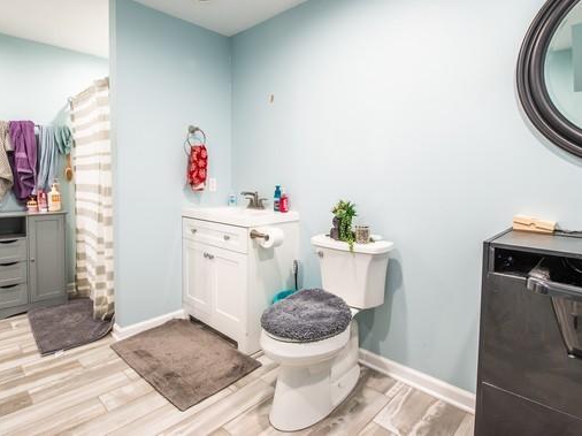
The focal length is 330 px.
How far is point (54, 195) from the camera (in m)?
2.951
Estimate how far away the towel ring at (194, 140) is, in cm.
262.7
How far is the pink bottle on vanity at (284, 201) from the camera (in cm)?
237.7
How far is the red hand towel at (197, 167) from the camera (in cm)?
256.2
